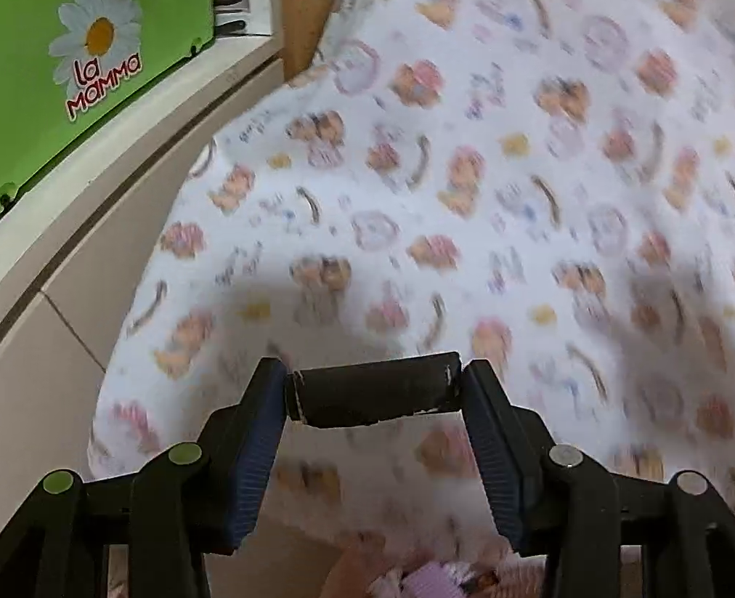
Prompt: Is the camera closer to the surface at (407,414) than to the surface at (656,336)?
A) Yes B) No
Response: A

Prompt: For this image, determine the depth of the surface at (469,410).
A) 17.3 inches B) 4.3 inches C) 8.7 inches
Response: B

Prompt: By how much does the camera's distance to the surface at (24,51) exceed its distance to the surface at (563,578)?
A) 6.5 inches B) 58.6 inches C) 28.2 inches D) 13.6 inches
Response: A

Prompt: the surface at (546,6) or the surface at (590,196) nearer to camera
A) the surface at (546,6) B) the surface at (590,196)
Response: A

